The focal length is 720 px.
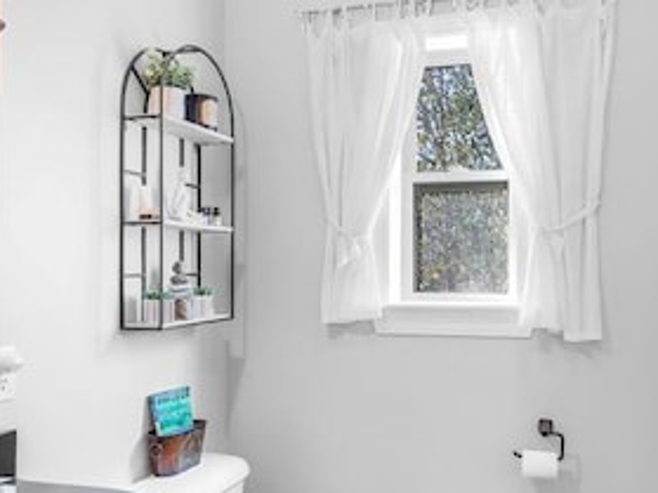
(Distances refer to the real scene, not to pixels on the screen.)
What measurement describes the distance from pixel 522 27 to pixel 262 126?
0.93 metres

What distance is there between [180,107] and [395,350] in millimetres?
1019

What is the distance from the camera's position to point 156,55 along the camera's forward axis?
6.82 feet

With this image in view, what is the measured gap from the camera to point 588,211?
2.12 metres

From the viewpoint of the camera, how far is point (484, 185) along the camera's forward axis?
2402mm

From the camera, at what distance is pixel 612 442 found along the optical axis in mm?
2113

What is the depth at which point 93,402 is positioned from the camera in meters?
1.90

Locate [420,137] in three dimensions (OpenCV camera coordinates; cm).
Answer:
(33, -38, 249)

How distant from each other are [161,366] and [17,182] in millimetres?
743

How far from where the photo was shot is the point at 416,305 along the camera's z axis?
237cm

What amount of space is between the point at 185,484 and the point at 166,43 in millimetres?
1296

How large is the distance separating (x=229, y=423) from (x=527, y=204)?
128cm

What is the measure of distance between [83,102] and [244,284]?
90 centimetres

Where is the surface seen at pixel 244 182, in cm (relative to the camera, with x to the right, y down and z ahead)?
(-29, -22, 255)

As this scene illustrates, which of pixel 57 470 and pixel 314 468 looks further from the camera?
pixel 314 468

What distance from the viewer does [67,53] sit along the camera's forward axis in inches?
71.5

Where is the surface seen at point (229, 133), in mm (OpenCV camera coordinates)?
(-332, -385, 2482)

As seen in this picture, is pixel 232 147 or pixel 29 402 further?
pixel 232 147

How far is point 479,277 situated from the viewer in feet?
7.82

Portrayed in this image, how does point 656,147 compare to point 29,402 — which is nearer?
point 29,402

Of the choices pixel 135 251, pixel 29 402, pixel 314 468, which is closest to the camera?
pixel 29 402

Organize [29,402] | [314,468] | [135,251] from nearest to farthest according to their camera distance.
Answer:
[29,402], [135,251], [314,468]

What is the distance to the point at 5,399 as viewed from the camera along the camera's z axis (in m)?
1.63
